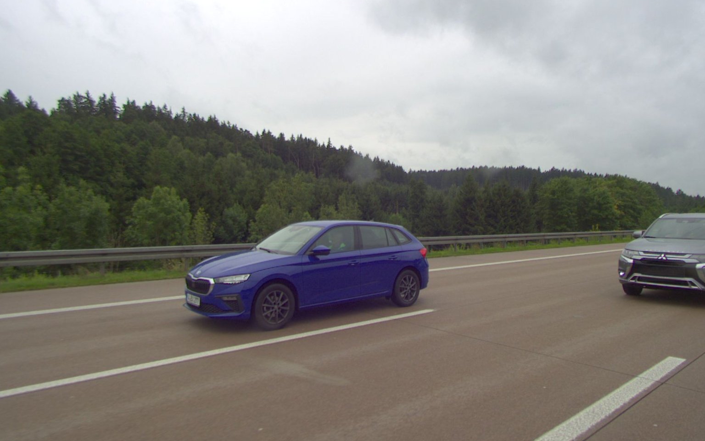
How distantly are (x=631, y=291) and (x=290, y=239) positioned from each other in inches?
272

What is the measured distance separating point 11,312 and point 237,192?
54.0 metres

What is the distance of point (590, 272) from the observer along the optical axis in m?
12.8

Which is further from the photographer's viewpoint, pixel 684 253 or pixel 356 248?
pixel 684 253

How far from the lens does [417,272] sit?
8.13 meters

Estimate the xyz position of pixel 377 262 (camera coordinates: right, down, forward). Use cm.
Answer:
(41, 66, 738)

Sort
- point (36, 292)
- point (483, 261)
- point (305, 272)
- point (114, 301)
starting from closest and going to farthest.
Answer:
point (305, 272) < point (114, 301) < point (36, 292) < point (483, 261)

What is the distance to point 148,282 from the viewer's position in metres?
10.5

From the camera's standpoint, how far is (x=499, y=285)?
400 inches

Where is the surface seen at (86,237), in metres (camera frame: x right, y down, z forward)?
(-18.78, 1.14, 32.27)

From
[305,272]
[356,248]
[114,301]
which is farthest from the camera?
[114,301]

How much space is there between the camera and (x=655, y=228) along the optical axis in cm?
982

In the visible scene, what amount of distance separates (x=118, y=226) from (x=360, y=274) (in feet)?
154

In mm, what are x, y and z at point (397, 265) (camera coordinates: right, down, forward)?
(770, 728, 7718)

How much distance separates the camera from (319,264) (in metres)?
6.70

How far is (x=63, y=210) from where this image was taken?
32.6 m

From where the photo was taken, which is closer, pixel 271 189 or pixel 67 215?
pixel 67 215

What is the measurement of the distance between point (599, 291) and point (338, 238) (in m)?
5.86

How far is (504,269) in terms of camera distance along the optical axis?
43.3 feet

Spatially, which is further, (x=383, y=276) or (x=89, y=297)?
(x=89, y=297)

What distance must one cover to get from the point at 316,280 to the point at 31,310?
4.72 m

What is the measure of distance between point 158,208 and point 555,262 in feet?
98.7

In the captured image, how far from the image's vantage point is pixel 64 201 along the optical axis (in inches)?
1270
